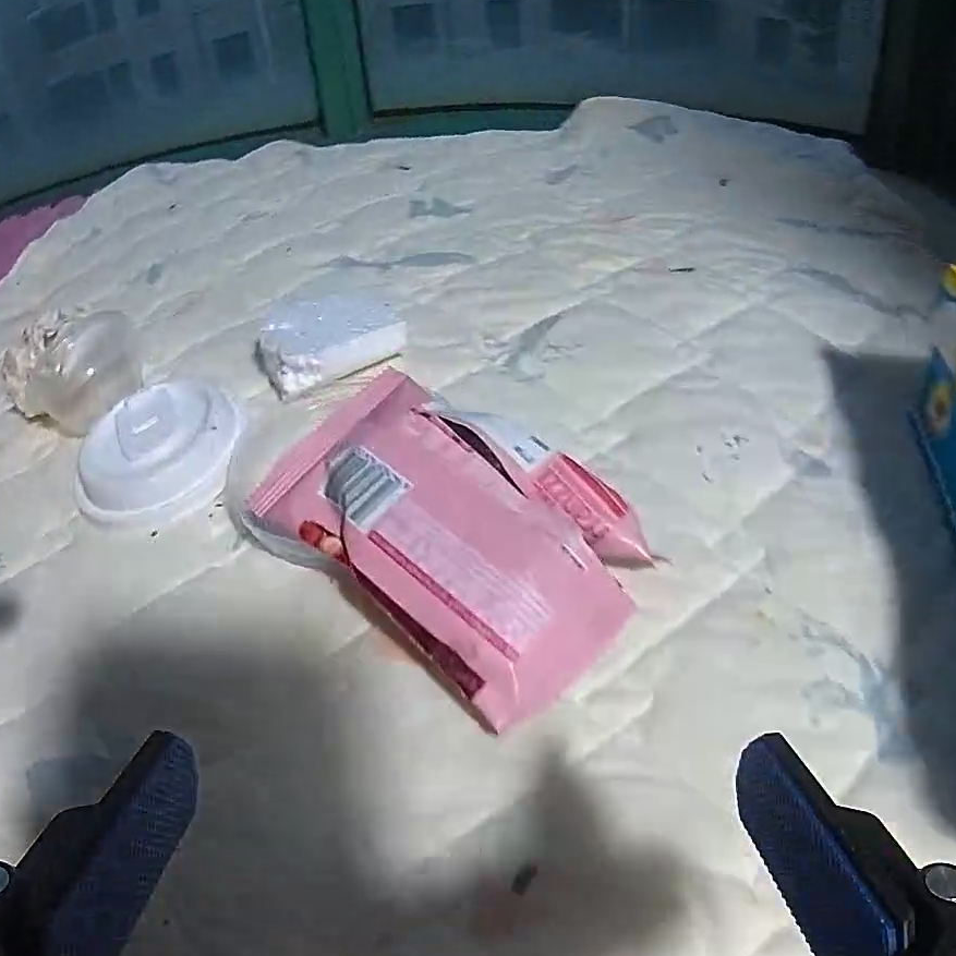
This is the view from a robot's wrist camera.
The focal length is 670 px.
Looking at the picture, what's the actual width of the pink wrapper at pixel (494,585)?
5.6 cm
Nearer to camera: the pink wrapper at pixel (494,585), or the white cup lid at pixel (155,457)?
the pink wrapper
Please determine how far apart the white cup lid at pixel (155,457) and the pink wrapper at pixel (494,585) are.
16.6 cm
